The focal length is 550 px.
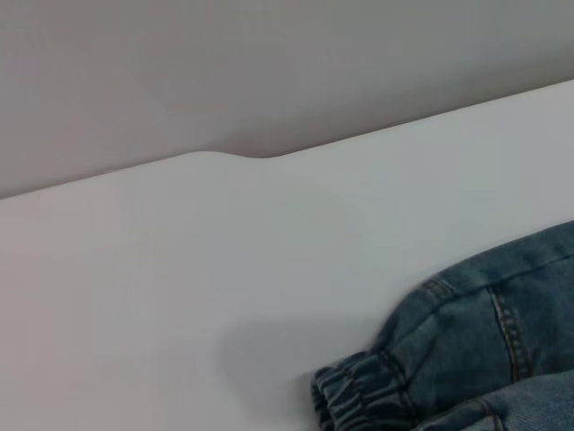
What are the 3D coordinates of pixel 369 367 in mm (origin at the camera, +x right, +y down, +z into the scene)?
(45, 82, 300)

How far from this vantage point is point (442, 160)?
15.88 inches

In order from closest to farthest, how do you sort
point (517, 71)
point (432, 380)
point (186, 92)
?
point (432, 380) < point (186, 92) < point (517, 71)

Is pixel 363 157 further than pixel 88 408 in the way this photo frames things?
Yes

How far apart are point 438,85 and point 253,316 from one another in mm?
243

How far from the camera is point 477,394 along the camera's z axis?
0.297 metres

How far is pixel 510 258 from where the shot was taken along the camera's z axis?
0.337m

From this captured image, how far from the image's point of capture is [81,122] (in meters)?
0.370

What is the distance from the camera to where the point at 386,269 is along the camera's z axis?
0.352 meters

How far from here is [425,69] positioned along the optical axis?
427 mm

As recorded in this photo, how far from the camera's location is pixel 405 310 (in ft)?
1.069

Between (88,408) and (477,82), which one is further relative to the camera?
(477,82)

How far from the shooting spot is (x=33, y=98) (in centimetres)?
34.4

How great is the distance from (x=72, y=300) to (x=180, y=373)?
0.087 metres

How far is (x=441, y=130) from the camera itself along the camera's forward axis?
0.422m

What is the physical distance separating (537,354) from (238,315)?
6.71 inches

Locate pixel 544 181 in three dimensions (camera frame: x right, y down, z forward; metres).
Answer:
(0.179, -0.024, 0.389)

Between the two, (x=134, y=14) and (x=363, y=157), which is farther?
(x=363, y=157)

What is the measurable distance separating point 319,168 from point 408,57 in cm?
10.6

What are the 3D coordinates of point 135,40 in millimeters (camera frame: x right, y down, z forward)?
(-91, -106, 334)

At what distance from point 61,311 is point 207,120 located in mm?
163

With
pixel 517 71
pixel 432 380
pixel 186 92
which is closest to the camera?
pixel 432 380

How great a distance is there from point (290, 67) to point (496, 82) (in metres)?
0.190
